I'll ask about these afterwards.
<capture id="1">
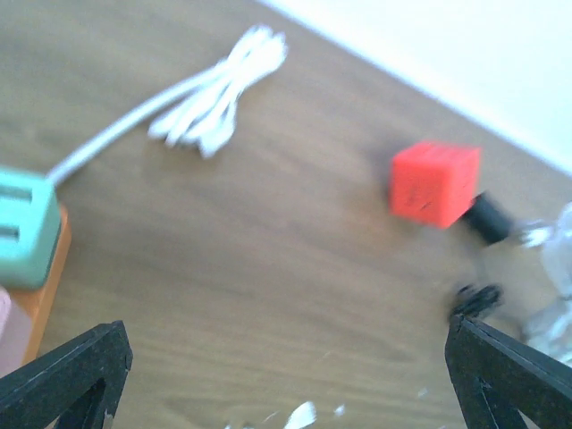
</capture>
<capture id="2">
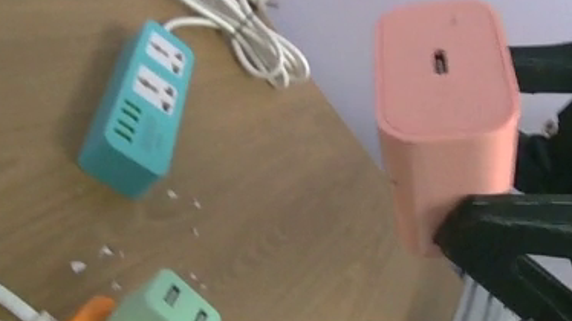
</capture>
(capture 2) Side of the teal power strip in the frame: left.
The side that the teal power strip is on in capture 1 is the left.
